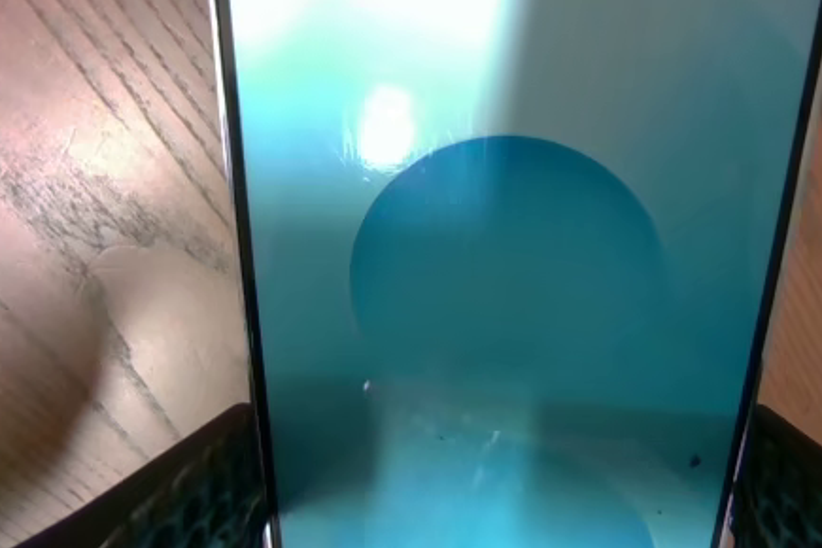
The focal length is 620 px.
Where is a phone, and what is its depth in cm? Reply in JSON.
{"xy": [520, 65], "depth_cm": 7.0}
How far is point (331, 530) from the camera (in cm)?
9.3
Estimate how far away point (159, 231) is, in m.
0.210
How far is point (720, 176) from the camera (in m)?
0.073
